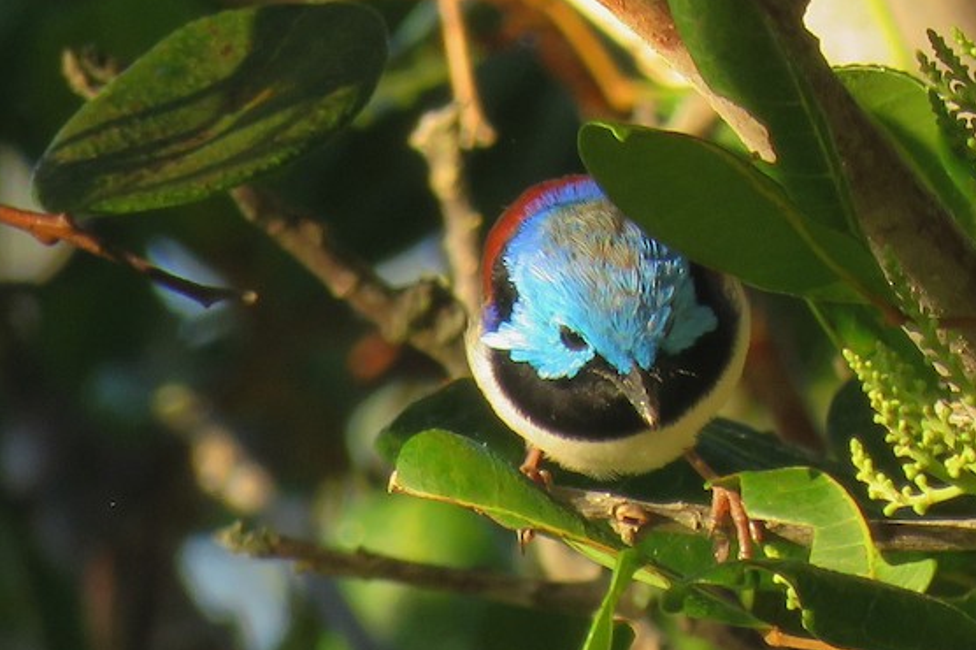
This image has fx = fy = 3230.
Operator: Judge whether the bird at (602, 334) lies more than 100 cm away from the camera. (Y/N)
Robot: N
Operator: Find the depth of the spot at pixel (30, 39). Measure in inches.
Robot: Maybe 24.3 in.
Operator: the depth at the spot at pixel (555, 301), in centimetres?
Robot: About 51.2 cm from the camera.
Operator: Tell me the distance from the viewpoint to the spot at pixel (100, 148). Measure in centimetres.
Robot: Approximately 40.4 cm.
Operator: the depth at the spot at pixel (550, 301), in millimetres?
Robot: Close to 513 mm.
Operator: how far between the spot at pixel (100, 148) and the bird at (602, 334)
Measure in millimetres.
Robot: Around 118 mm.
